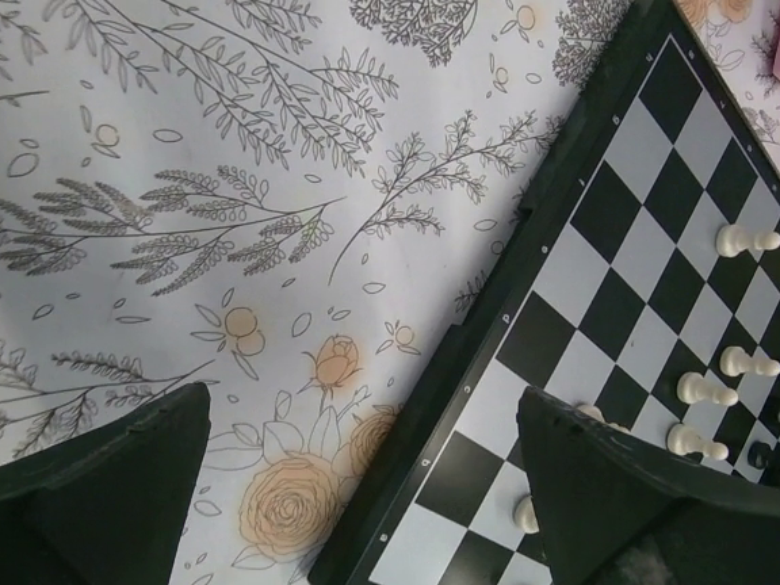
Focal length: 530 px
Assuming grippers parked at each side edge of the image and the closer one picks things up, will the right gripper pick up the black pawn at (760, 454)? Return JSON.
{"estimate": "yes"}
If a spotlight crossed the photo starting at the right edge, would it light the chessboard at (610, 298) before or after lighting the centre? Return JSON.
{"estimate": "before"}
